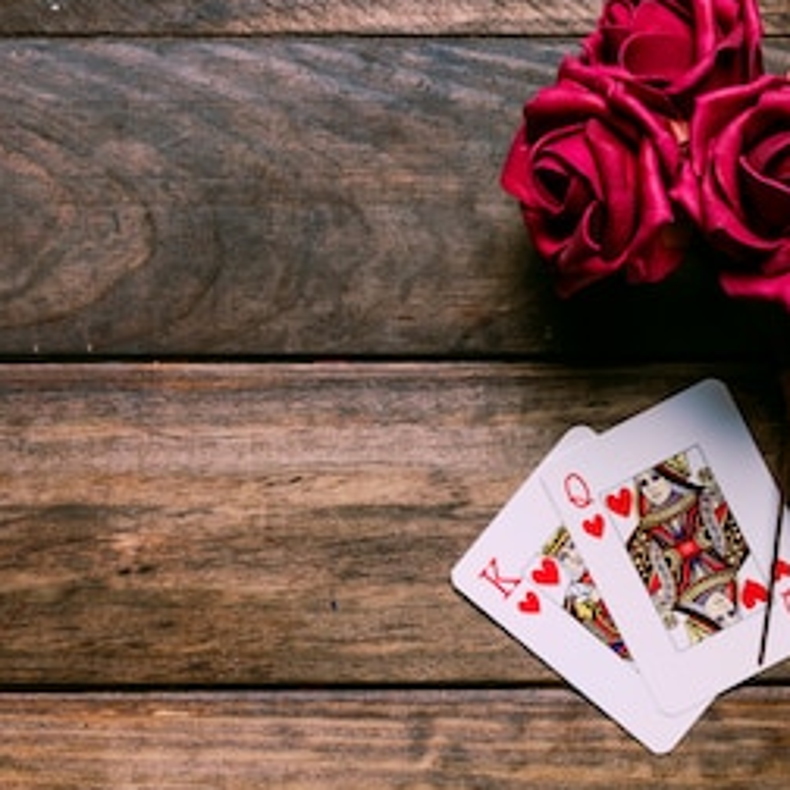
(1) What depth would a depth sensor at the camera report for the playing card @ [562, 609], in metres?
Solution: 0.843m.
(2) Estimate the true distance between the playing card @ [562, 609] and the bouquet of red roses @ [753, 186]. Answer in metres.
Solution: 0.158m.
(3) Tell me if the surface at [512, 321] is beyond 1.5m from the camera.
Solution: No.
(4) How far back from the lens is the bouquet of red roses @ [753, 186], in metres?
Solution: 0.783m.
(5) Give me the depth of the surface at [393, 277]. Answer in metres.
Solution: 0.854m.
(6) What's the distance to the surface at [528, 286] from the camera position, in metres?
Solution: 0.855m.
